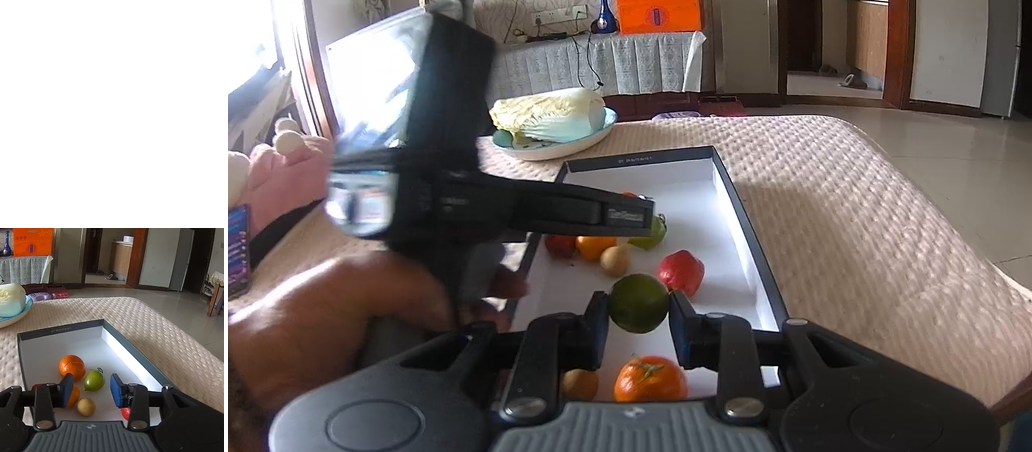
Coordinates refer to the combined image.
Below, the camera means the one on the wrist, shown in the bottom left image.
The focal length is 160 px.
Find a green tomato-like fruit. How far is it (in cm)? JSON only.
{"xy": [94, 381], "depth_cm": 20.8}
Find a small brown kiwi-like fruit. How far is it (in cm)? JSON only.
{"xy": [86, 407], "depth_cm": 17.9}
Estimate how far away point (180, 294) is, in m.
2.912
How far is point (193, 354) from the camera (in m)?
0.322
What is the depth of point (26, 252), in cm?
133.9
